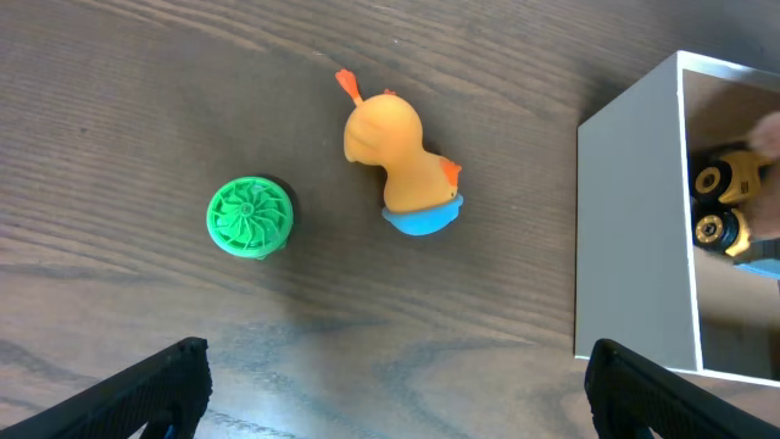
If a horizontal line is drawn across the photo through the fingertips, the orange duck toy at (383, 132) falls above it.
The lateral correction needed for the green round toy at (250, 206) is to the left.
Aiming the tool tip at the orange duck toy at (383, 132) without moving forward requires 0.2 in to the left and 0.5 in up.
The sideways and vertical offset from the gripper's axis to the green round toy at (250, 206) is 3.4 in to the left and 1.1 in down.
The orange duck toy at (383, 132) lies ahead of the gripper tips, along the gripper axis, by 7.0 in.
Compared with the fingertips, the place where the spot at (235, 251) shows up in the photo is higher.
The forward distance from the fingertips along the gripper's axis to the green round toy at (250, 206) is 6.0 in.
